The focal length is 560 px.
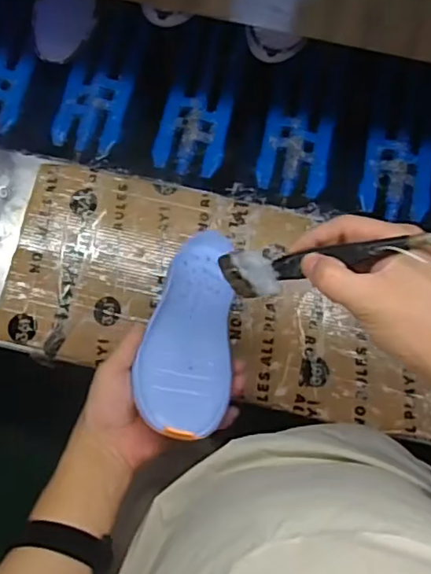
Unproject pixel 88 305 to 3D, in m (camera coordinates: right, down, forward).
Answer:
(-0.150, 0.017, 0.671)

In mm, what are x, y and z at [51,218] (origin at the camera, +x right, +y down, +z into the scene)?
(-199, -86, 676)

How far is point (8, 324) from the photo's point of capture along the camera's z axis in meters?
0.661

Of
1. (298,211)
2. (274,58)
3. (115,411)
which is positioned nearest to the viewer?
(115,411)

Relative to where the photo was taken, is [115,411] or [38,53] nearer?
[115,411]

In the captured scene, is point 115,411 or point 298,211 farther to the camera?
point 298,211

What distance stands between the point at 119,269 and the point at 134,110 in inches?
8.78

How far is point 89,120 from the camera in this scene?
71.9cm

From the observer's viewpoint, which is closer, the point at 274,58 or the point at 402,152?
the point at 274,58

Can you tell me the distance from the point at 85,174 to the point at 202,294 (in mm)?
217

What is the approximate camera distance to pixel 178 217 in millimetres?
678

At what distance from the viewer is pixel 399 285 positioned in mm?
361

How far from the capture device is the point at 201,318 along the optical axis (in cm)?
59.5

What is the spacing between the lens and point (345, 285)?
364mm

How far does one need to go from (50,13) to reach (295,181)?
1.261 ft

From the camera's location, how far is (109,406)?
0.527 metres

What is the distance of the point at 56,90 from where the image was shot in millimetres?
724

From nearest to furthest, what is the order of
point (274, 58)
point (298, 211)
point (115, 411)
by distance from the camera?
point (115, 411)
point (274, 58)
point (298, 211)

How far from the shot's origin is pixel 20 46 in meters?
0.716

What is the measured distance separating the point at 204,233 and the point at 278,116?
0.679 ft

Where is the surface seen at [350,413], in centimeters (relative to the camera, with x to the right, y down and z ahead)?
(15.3, 13.8, 66.6)

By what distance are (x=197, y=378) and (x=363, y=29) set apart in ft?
1.602

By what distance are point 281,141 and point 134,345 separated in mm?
342
